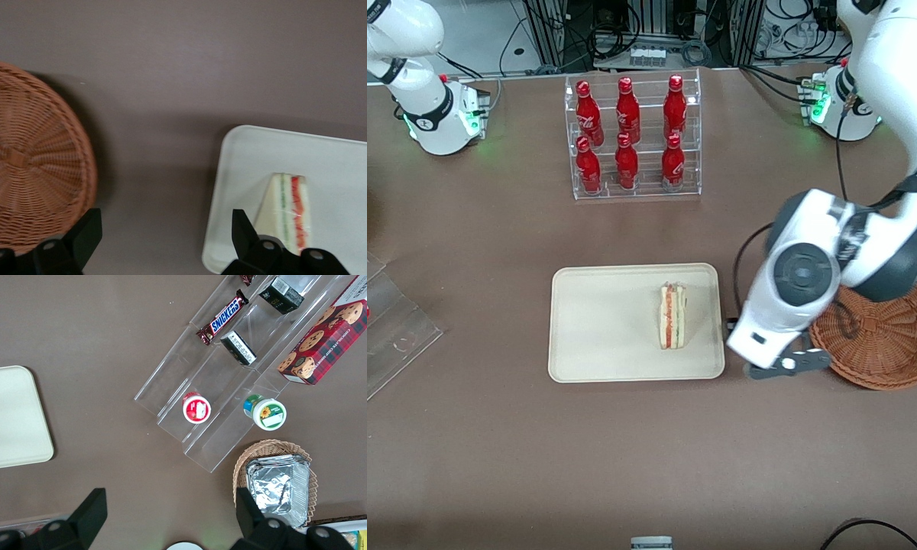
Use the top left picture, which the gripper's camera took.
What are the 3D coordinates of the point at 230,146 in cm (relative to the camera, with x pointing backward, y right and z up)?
(-34.1, 6.9, -0.9)

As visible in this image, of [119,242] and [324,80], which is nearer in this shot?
[324,80]

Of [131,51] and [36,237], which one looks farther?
[36,237]

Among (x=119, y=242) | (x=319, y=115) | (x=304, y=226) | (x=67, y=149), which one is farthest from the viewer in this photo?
(x=119, y=242)

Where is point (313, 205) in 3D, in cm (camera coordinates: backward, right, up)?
(-35.5, 20.6, -10.4)

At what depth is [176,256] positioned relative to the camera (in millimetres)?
397

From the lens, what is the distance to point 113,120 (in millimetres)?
347

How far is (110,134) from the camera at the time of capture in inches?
13.90

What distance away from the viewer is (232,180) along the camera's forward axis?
0.355 metres

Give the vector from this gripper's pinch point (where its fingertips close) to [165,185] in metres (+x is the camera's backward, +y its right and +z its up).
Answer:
(-0.204, -0.021, -0.022)

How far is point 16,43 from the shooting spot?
33.2 cm

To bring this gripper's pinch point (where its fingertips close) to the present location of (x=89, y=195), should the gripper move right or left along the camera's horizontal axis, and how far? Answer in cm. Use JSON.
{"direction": "left", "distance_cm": 12.6}

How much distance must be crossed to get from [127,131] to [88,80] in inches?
3.79

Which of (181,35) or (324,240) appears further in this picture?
(324,240)

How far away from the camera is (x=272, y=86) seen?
319mm

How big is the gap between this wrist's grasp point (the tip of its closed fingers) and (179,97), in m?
0.206

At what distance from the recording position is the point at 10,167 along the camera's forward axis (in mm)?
371

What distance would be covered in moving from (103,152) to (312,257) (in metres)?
0.327

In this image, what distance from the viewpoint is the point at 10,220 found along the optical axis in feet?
1.245

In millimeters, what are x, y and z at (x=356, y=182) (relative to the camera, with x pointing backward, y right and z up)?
(-341, 264, -65)

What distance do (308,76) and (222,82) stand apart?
0.122m

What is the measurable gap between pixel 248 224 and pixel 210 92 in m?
0.235

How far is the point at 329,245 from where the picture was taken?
369 millimetres

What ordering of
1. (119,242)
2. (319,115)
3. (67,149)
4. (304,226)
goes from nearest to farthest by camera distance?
(304,226) → (319,115) → (67,149) → (119,242)

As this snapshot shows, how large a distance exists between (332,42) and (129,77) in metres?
0.287

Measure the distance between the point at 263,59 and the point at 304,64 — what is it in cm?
5.9

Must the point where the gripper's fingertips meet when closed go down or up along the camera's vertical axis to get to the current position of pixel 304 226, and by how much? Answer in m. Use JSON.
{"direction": "down", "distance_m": 0.064}
